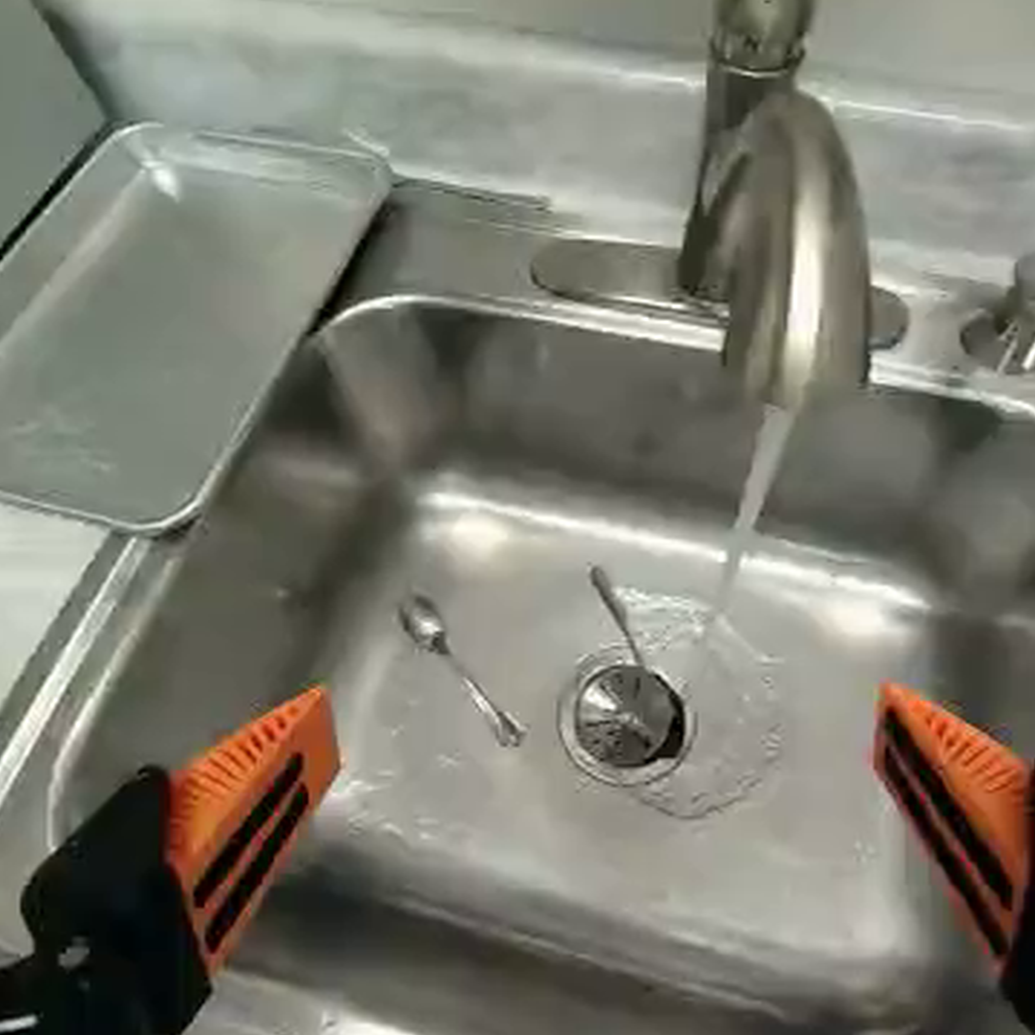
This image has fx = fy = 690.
What width must the gripper clear to close on the drain, in inches?
Answer: 4.2 inches
Say which is nearer to the lens: the faucet seen at 776,240 or the drain.
Answer: the faucet
what is distance of the shallow metal tray to the camera
(in inches)
Answer: 18.2 inches
Tell me the distance between the camera and the spoon seen at 422,624. (in inches)
Answer: 23.5 inches
How far is the drain seen at 621,710 to the shallow metal tray seen at 96,384, in inches?
Answer: 17.8 inches
